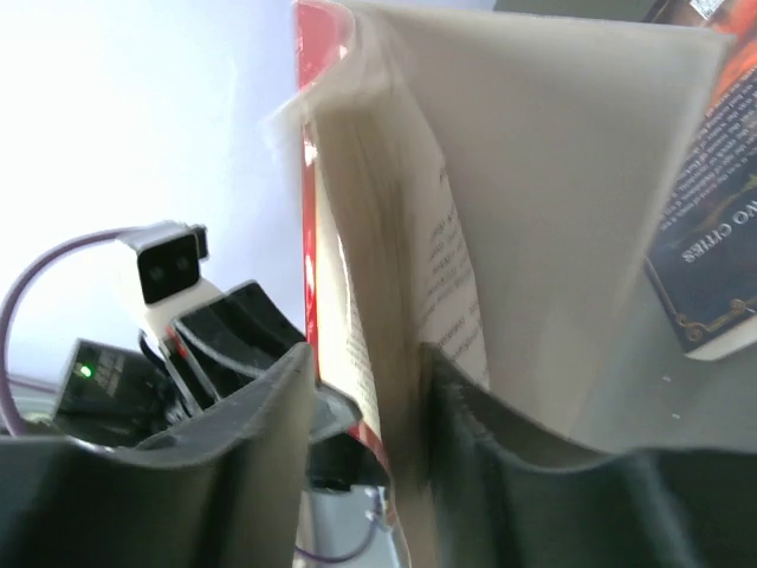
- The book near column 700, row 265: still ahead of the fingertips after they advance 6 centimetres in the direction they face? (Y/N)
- Y
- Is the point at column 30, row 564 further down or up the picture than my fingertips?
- down
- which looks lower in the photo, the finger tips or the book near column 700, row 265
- the finger tips
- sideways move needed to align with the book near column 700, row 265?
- right by 171 millimetres
